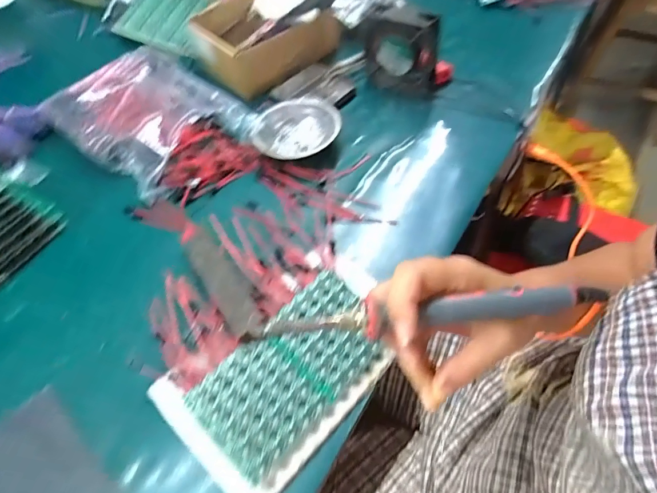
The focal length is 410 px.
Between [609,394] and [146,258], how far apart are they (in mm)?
510

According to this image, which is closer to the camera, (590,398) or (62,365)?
(590,398)

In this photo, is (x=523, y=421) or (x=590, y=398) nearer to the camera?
(x=590, y=398)

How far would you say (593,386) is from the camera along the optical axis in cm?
24.5

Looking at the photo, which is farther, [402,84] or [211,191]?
[402,84]

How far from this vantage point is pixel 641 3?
1.298m

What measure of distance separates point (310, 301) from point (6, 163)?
1.761 ft

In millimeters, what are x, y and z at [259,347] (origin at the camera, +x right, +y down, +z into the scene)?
(-70, 104, 431)

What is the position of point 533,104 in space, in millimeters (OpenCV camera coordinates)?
(346, -239, 669)

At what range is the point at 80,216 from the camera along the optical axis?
60.3 cm

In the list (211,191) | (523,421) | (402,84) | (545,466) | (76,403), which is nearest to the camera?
(545,466)

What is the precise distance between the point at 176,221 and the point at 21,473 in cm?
31.0

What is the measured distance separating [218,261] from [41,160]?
0.388m

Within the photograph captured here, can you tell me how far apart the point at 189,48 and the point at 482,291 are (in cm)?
79.2

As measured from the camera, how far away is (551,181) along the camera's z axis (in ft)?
3.107

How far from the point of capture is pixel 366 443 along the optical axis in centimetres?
49.5

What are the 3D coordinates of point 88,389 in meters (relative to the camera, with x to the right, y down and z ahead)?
(-0.254, 0.153, 0.459)

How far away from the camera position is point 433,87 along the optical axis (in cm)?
67.8

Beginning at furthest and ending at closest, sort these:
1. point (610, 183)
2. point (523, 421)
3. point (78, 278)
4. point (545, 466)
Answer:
point (610, 183) → point (78, 278) → point (523, 421) → point (545, 466)

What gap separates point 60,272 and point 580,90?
5.721ft

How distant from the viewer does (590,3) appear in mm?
786

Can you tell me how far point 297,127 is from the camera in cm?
65.4

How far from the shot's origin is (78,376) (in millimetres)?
469
